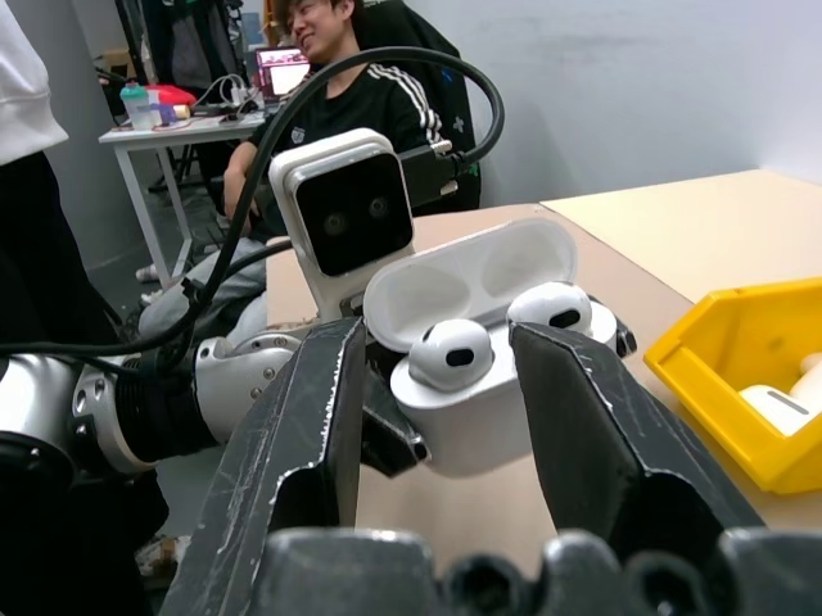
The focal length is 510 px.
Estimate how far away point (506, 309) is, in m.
0.16
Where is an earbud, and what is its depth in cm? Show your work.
Position in the image: (452, 356)
Edges: (409, 356), (492, 356)
Apparent size = 492 - 409 = 83 px
Physical size ≈ 2.4 cm
Distance from the camera = focal length · physical size / apparent size = 510 · 2.4 / 83 = 14.7 cm
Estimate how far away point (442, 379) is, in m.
0.14
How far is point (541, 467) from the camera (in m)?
0.09
